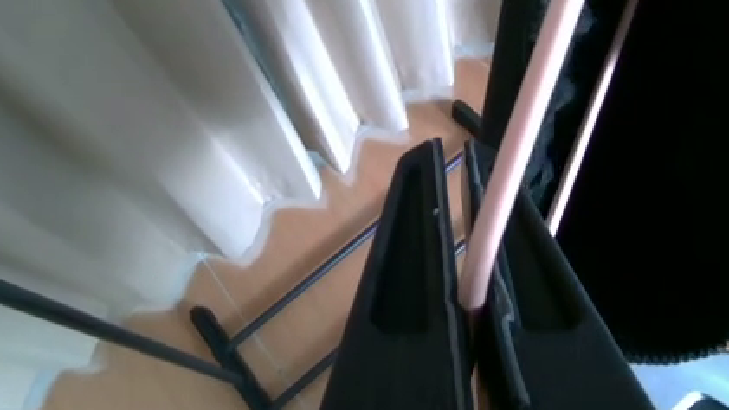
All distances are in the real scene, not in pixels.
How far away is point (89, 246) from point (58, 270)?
0.081 meters

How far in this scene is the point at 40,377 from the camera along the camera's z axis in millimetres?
1253

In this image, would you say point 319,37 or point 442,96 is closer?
point 319,37

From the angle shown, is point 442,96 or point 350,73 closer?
point 350,73

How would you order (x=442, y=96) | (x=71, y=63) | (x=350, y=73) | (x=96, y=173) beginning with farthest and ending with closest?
1. (x=442, y=96)
2. (x=350, y=73)
3. (x=96, y=173)
4. (x=71, y=63)

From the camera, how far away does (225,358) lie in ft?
3.946

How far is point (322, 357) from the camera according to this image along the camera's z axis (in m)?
1.181

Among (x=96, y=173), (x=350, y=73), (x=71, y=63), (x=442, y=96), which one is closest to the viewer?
(x=71, y=63)

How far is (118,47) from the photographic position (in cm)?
85.6

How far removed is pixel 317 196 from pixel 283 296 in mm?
240

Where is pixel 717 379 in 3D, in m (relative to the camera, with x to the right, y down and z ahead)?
(0.509, 0.253, 0.776)

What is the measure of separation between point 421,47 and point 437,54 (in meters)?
0.043

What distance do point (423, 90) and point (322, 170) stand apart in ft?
1.035

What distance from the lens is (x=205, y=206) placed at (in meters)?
1.144

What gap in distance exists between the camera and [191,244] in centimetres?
126.7

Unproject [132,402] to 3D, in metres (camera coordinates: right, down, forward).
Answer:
(-0.487, 0.417, 1.246)

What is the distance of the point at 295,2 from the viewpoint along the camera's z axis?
37.62 inches

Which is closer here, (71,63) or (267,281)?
(71,63)

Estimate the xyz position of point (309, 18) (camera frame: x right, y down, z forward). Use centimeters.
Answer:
(-9.7, -33.7, 101.4)

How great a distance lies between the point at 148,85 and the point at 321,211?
0.523 m

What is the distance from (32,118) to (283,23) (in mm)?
395

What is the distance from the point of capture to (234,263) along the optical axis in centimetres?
133.2

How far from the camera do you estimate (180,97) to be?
1005 mm
